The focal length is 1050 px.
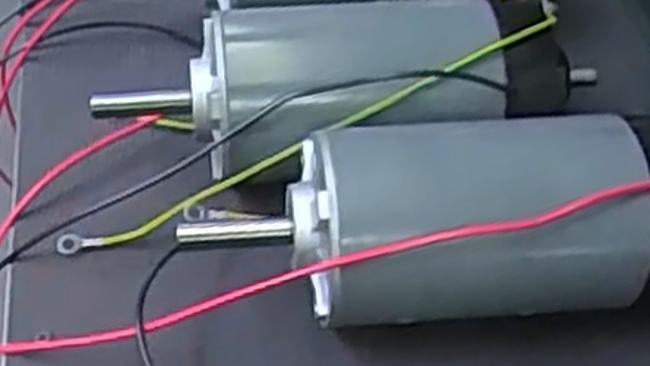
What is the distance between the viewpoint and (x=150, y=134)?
51.1 cm

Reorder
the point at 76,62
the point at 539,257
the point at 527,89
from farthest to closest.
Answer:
the point at 76,62
the point at 527,89
the point at 539,257

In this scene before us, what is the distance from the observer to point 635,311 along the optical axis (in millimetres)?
438

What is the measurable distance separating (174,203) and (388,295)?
4.39 inches

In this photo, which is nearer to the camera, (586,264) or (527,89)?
(586,264)

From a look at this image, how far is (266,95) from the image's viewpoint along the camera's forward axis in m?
0.468

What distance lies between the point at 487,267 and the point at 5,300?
232 mm

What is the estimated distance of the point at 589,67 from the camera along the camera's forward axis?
0.516 m

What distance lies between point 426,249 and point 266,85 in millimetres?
116

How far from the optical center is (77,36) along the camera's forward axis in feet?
1.853

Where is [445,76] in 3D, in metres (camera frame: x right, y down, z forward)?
(0.051, -0.046, 0.452)

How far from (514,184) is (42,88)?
285 mm

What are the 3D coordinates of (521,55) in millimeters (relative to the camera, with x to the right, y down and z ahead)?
(85, -55, 460)

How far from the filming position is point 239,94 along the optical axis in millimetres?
468

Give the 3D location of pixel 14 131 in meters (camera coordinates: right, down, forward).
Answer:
(-0.181, -0.030, 0.603)

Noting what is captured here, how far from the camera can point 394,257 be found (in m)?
0.401

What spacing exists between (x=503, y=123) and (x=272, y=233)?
4.16 inches

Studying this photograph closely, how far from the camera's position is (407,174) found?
42.9 cm

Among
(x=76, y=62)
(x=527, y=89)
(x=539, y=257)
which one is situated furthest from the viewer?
(x=76, y=62)

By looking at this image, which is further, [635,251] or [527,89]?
[527,89]

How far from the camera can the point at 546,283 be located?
0.423 m

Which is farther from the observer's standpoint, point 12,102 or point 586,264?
point 12,102

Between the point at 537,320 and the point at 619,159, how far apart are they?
73mm
